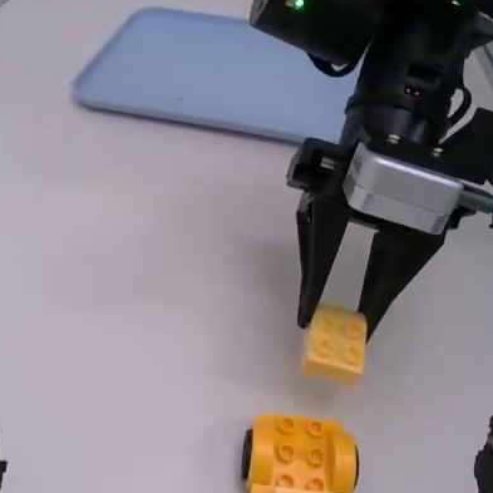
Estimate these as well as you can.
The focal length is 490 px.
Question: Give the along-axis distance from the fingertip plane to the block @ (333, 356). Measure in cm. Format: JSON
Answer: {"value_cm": 15.4}

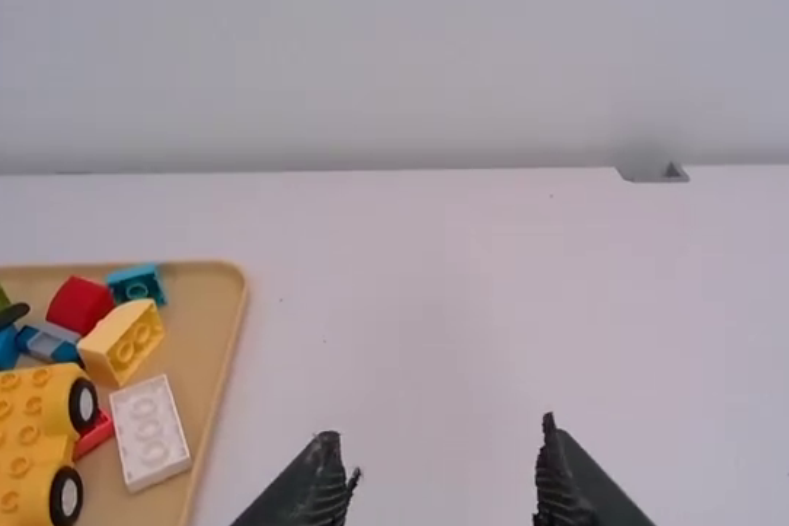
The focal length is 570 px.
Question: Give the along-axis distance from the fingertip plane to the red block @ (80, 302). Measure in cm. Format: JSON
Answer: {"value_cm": 24.5}

